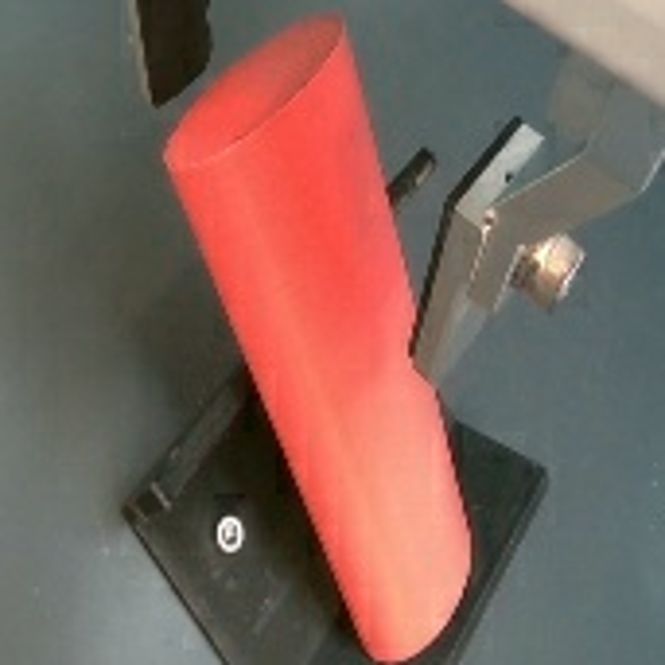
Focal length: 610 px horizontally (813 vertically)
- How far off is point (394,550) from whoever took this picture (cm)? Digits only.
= 19
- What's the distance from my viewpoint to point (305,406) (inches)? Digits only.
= 6
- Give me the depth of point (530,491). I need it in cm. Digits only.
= 24
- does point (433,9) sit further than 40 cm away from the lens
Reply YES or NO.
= NO.
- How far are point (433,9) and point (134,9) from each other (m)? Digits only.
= 0.22
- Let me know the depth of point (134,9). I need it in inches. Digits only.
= 5
